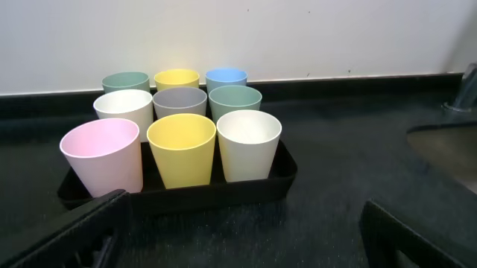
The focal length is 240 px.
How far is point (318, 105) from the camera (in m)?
0.533
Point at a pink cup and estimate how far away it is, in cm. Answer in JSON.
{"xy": [100, 146], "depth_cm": 28.4}
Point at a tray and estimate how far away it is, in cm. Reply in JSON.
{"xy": [156, 201], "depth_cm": 26.4}
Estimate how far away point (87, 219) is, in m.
0.078
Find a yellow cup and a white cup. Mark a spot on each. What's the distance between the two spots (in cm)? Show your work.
Yellow cup: at (181, 133), depth ≈ 28.9 cm
White cup: at (249, 129), depth ≈ 31.0 cm
Offset in the image plane ≈ 8.3 cm
Depth offset = 31.0 - 28.9 = 2.1 cm
Straight-line distance = sqrt(offset in the image plane^2 + depth offset^2) = sqrt(8.3^2 + 2.1^2) = 8.6 cm
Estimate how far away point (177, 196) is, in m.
0.265
